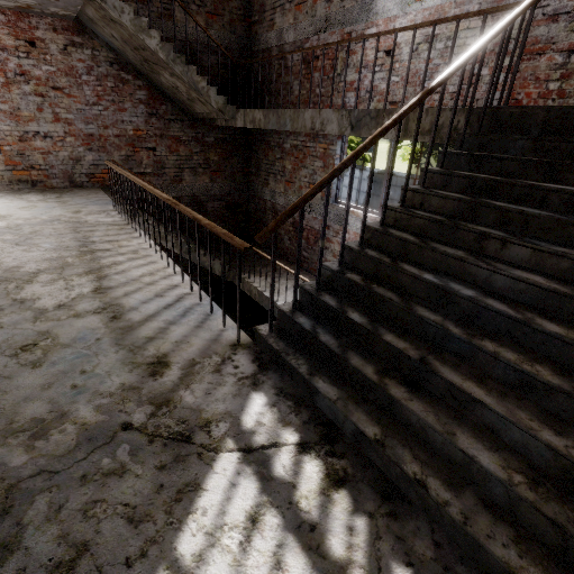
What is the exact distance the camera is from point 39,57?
714 centimetres

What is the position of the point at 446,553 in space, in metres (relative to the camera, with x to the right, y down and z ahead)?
(0.66, 1.10, 1.47)

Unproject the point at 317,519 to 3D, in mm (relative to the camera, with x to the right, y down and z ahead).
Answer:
(132, 1029, 1560)

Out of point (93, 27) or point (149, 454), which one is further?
point (93, 27)

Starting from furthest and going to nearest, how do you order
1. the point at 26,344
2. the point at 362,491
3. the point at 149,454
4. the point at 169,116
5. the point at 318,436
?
the point at 169,116 → the point at 26,344 → the point at 318,436 → the point at 149,454 → the point at 362,491

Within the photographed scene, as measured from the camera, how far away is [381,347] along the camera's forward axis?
223cm

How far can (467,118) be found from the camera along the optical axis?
120 inches

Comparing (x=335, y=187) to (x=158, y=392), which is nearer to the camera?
(x=158, y=392)

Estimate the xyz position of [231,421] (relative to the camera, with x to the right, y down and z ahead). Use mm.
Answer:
(-321, 783, 2049)

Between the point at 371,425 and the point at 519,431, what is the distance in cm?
67

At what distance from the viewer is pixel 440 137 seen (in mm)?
3801

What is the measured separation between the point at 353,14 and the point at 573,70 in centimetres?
390

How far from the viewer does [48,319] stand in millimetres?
2941

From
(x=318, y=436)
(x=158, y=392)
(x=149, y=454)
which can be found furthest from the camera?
(x=158, y=392)

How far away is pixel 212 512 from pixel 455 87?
5.91m

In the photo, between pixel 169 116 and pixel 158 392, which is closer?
pixel 158 392

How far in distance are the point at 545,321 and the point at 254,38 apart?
984 centimetres

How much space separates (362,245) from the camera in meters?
2.91

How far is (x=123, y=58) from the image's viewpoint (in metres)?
7.79

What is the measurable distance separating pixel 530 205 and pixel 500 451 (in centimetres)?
172

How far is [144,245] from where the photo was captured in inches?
190

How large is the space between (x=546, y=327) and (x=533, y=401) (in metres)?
0.38

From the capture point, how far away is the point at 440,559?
1.44 m
